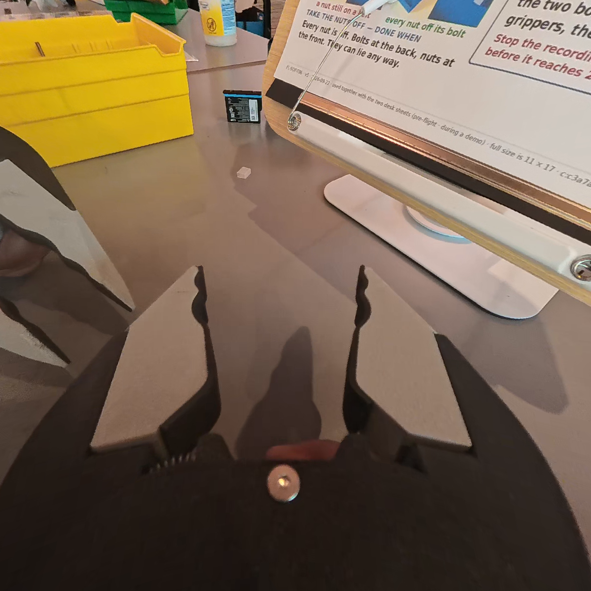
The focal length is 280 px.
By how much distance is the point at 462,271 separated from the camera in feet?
0.804

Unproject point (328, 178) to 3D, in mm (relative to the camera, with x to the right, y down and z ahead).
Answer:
(38, -141, 334)

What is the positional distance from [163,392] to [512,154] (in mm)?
192

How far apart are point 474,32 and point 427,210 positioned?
0.302ft

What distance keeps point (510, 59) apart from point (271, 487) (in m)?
0.212

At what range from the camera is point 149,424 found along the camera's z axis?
6.2cm

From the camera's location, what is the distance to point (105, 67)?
0.920 feet

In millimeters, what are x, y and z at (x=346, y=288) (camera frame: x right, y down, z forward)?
(41, -6, 231)

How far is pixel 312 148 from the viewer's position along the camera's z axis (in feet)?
0.722

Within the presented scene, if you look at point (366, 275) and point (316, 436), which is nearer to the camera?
point (366, 275)

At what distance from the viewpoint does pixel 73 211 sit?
151mm

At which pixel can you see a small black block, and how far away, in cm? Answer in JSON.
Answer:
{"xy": [242, 106], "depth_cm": 40.3}

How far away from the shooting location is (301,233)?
270 mm

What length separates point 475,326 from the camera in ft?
0.707

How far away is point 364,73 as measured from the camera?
0.188 metres

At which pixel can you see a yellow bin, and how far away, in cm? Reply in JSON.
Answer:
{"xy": [69, 96], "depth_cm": 28.1}

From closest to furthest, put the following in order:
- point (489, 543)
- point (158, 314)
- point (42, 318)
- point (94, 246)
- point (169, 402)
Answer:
point (489, 543), point (169, 402), point (158, 314), point (94, 246), point (42, 318)

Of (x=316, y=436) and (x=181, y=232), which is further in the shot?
(x=181, y=232)

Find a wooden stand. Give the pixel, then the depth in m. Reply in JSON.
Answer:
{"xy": [278, 114], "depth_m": 0.236}

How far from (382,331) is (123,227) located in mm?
272
